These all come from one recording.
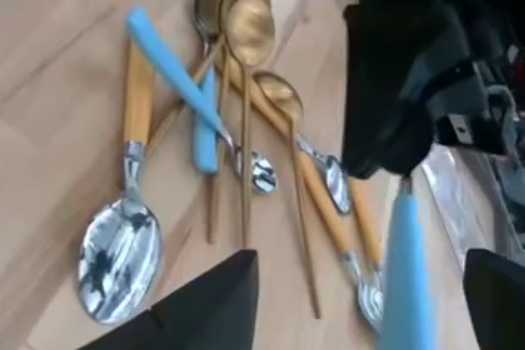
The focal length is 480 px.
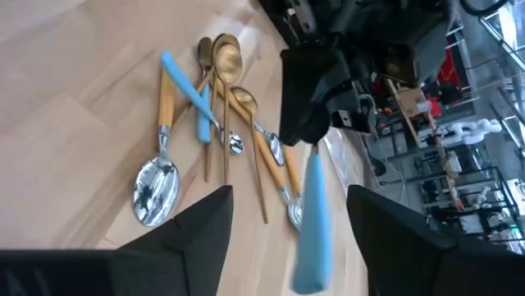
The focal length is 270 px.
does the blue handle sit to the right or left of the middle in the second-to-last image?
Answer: Left
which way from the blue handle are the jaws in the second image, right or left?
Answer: Right
